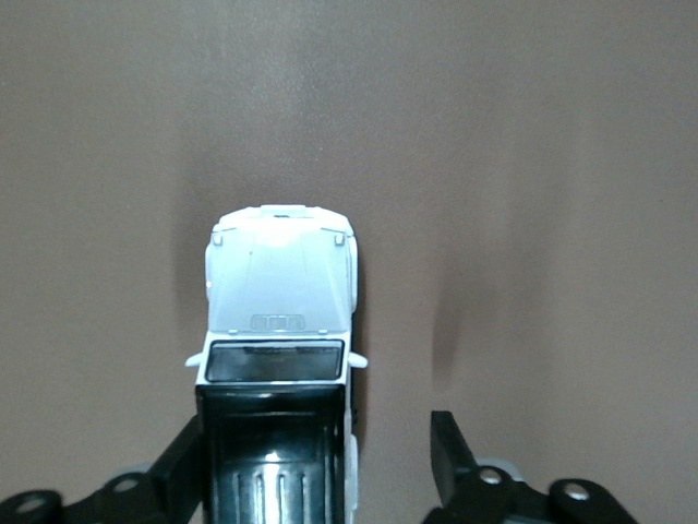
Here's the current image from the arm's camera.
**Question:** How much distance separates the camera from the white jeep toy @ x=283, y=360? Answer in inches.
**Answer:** 5.1in

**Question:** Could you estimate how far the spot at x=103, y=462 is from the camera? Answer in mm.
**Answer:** 173mm

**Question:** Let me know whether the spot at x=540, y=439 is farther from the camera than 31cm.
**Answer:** No

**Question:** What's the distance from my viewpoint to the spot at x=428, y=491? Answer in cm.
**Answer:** 17.9cm

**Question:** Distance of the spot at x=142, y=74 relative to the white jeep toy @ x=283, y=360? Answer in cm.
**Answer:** 11.6cm

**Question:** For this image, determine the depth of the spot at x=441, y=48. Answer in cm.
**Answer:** 15.5cm

